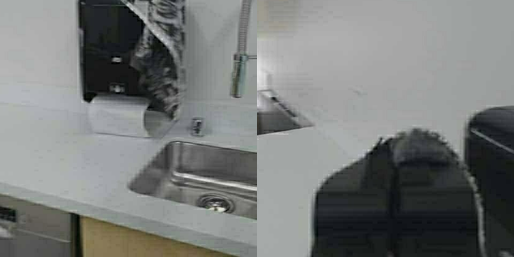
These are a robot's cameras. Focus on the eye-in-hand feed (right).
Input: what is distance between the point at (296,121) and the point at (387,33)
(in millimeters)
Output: 946mm
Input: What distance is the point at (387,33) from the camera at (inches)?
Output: 40.5in
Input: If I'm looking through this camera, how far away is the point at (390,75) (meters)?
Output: 1.060m
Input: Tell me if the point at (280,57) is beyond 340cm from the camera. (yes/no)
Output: no
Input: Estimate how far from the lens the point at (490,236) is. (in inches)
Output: 21.0in
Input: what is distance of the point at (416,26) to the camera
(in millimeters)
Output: 898mm
